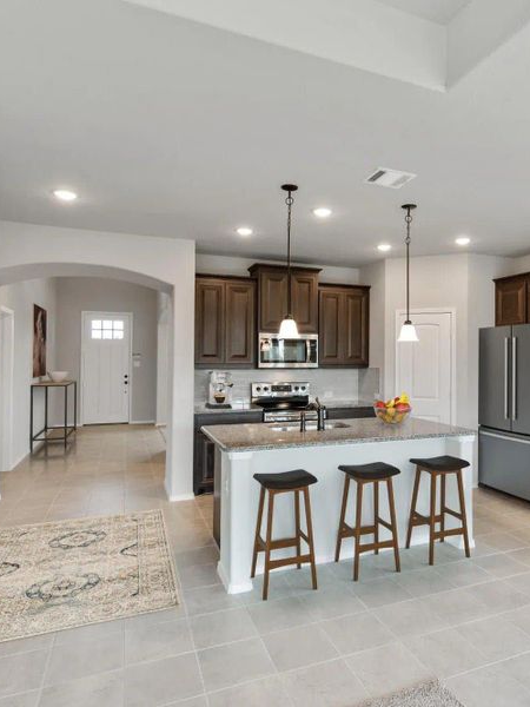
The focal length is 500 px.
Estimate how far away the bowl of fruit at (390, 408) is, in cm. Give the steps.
Edge pixels: (375, 414), (411, 406)
Actual span ≈ 29.1 cm
Span in pixels = sqrt((411 - 375)^2 + (414 - 406)^2) = 37 px
Distance = focal length * actual span / span in pixels = 500 * 29.1 / 37 = 393.2 cm
